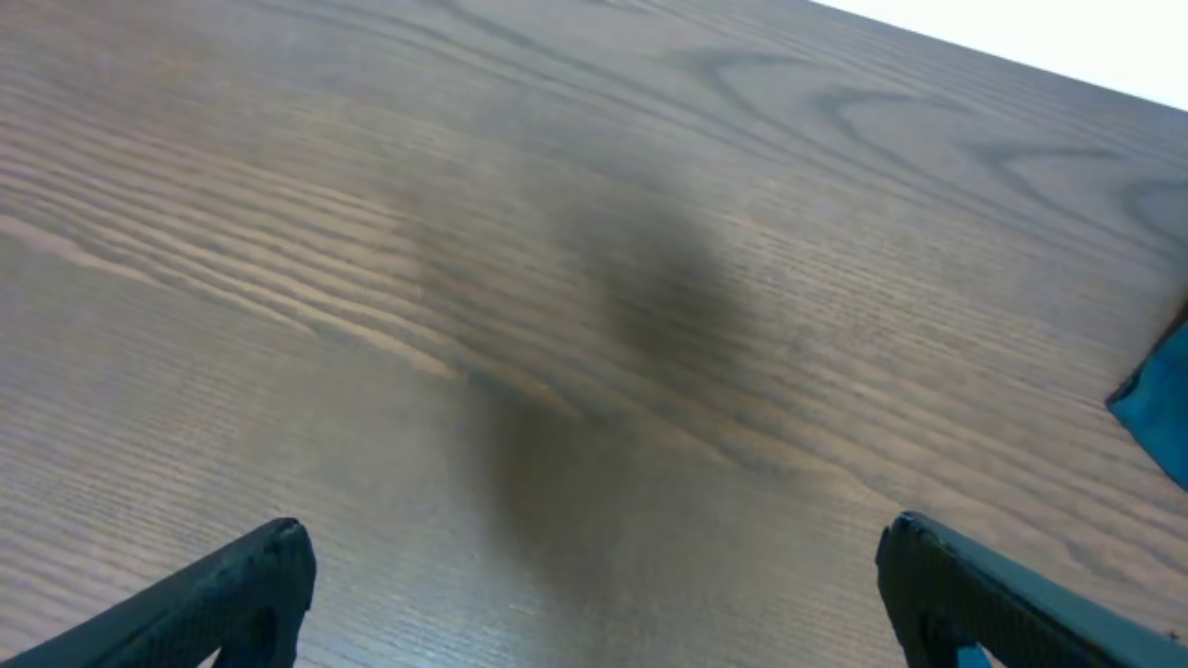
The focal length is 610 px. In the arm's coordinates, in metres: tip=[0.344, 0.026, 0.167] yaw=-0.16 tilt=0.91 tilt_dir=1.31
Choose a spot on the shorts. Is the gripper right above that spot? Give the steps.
Shorts: at (1162, 401)
Spot straight below the gripper: (540, 595)
Gap right in the picture ≈ 0.331 m
Gap up in the picture ≈ 0.101 m
Picture right, in the arm's axes = (cos(yaw), sin(yaw)) = (cos(-0.16), sin(-0.16)) = (0.987, -0.159)
Picture up, in the arm's axes = (-sin(yaw), cos(yaw)) = (0.159, 0.987)
Move = gap right × picture right + gap up × picture up = 0.331 × (0.987, -0.159) + 0.101 × (0.159, 0.987) = (0.343, 0.047) m
New position = tip + move = (0.344, 0.026) + (0.343, 0.047) = (0.687, 0.073) m
Distance to move = √(0.343² + 0.047²) = 0.346 m
Lined up (within 0.02 m)? 0.346 ≥ 0.02, so no
